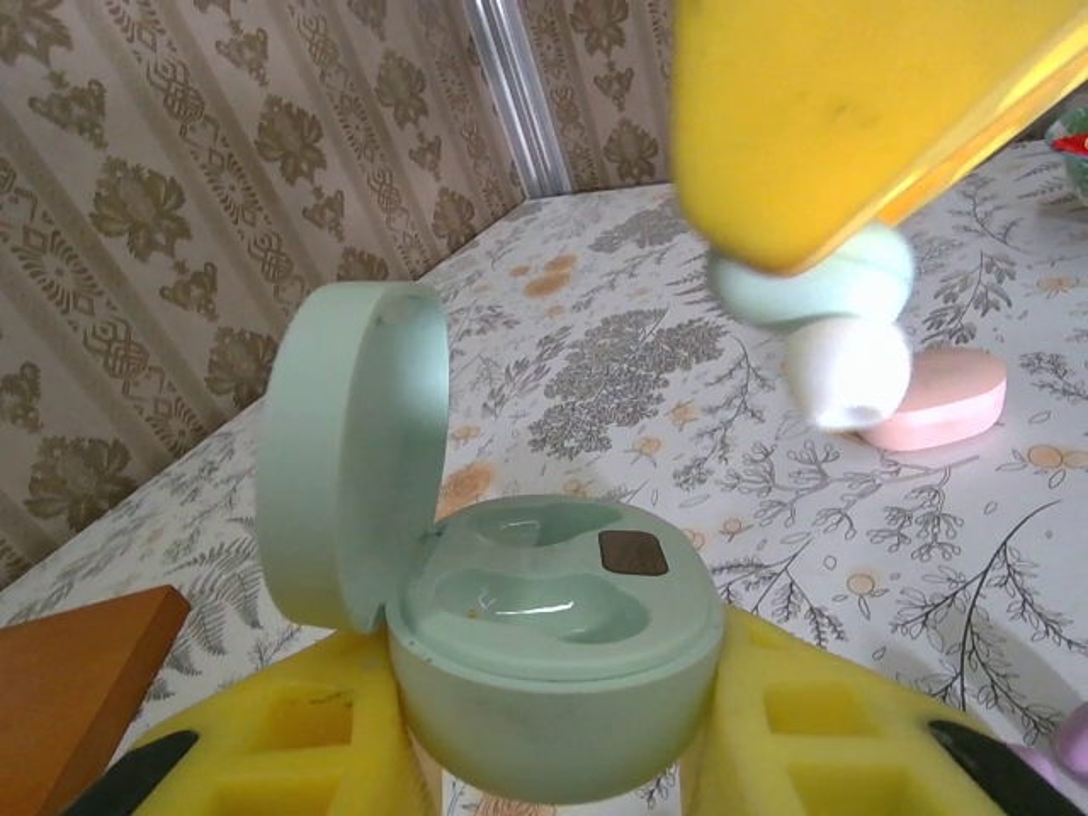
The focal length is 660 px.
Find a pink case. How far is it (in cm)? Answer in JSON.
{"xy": [954, 400], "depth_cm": 25.9}
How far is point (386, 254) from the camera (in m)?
0.646
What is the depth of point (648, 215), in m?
0.608
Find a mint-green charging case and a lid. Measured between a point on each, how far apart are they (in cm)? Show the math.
Mint-green charging case: pixel (595, 604), depth ≈ 7.5 cm
Lid: pixel (357, 400), depth ≈ 6.3 cm
Difference across the image ≈ 3.3 cm
Depth difference = 7.5 - 6.3 = 1.2 cm
Total distance = √(difference across the image² + depth difference²) = √(3.3² + 1.2²) = 3.5 cm
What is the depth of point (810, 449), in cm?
29.5
